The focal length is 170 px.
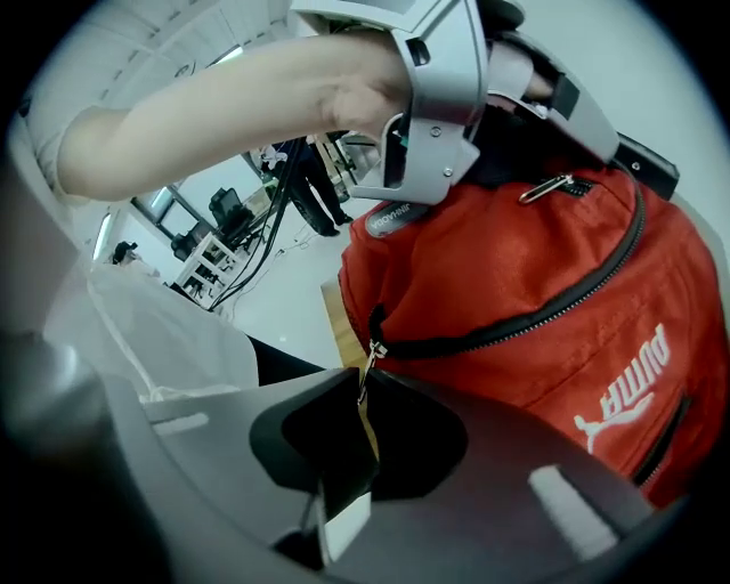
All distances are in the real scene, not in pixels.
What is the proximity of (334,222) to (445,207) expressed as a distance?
177.3cm

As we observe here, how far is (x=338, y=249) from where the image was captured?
5.262 ft

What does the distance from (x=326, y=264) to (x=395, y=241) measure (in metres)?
1.508

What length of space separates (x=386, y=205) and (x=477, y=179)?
69mm

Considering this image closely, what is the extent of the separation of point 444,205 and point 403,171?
38 mm

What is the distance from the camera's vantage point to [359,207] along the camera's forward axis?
182.2 centimetres

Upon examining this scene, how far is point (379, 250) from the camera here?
0.457 ft

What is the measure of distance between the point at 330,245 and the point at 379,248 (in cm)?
164.0

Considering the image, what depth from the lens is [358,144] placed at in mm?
1056

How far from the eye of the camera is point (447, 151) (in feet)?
0.237

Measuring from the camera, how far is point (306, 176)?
129.5 cm

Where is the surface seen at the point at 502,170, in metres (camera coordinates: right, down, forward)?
(0.092, -0.079, 0.084)

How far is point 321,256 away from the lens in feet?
5.482

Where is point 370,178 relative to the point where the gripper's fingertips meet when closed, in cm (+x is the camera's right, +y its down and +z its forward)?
(1.0, -12.8, 0.0)

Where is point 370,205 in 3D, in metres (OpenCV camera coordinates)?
(0.044, -0.885, 1.750)

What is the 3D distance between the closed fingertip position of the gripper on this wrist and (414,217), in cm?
11.4

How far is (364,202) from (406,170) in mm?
1981

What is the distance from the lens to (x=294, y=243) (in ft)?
6.633

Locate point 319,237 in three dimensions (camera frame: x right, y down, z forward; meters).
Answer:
(-0.512, -0.558, 1.840)

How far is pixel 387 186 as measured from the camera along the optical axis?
98 mm
